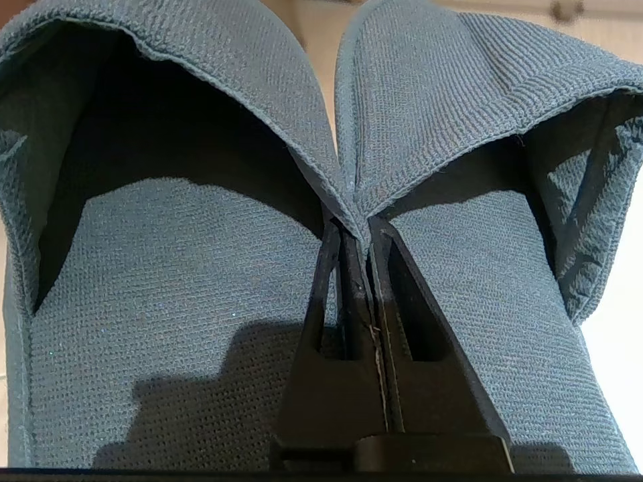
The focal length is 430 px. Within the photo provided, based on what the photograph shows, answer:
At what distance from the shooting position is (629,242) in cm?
67.2

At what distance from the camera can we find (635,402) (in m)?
0.583

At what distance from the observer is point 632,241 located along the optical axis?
671 millimetres

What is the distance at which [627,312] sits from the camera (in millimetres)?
630

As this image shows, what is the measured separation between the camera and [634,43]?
2.662 feet
